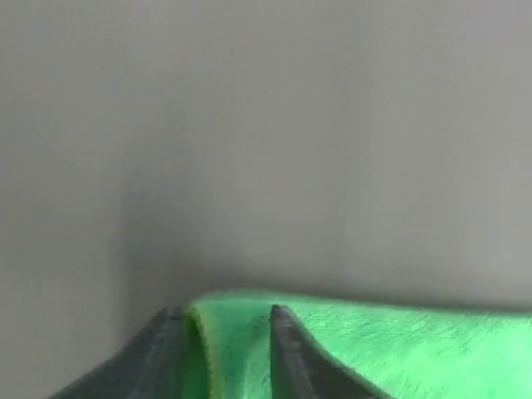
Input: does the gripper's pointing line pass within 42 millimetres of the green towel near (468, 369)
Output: no
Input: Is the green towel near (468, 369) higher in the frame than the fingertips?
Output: no
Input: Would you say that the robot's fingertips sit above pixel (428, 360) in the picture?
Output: yes
